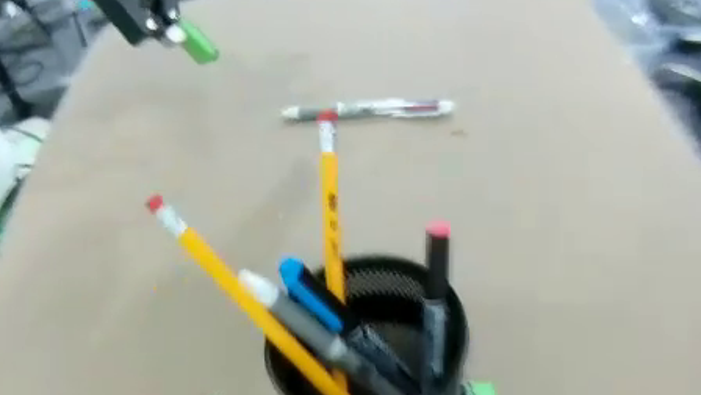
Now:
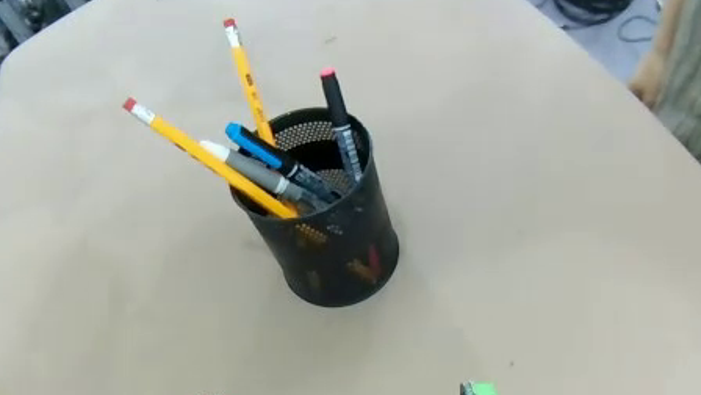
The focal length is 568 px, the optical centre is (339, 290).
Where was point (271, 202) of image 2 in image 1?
[315, 371]
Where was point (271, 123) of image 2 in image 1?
[345, 261]
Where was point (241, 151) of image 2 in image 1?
[293, 298]
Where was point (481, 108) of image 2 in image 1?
[610, 283]
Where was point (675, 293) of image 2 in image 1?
out of view
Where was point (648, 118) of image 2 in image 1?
out of view
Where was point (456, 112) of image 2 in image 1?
[579, 278]
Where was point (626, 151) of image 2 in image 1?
out of view
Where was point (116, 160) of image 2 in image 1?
[172, 200]
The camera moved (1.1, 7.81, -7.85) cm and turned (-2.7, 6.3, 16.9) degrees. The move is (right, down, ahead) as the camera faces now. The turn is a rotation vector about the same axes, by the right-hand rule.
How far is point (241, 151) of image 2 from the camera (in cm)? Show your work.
Same point in image 1: (293, 298)
Lens distortion: small
Without the rotation = (293, 298) rotated by (2.7, -6.3, -16.9) degrees = (231, 294)
Shift in y = 294 − 151 = 143 px
Pixels from centre = 294 − 290 = 4 px
Depth = (focal length × move down − pixels from centre × move ahead) ÷ shift = (568 × 7.81 − 4 × (-7.85)) ÷ 143 = (4436.08 − (-31.4)) ÷ 143 = 4467.48 ÷ 143 = 31.2 cm
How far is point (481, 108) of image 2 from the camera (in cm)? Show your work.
Same point in image 1: (610, 283)
Lens distortion: too large to triangulate
Depth by eye ≈ 42.0 cm
